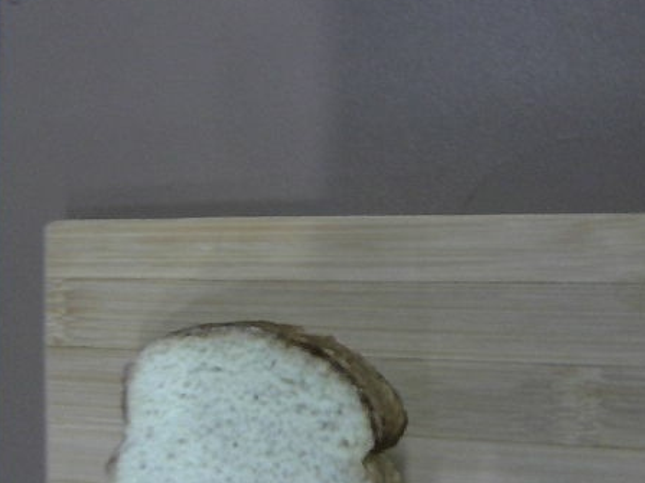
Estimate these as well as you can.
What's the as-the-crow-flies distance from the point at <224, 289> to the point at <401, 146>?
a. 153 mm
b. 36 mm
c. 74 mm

c

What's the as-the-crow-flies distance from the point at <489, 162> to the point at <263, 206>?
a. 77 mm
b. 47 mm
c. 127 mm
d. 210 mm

a

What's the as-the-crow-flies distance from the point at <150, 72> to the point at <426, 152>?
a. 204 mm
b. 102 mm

b

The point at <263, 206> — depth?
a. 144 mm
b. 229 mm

b

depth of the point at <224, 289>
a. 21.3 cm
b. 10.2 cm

a

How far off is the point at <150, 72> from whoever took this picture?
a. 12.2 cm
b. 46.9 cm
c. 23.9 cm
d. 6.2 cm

c

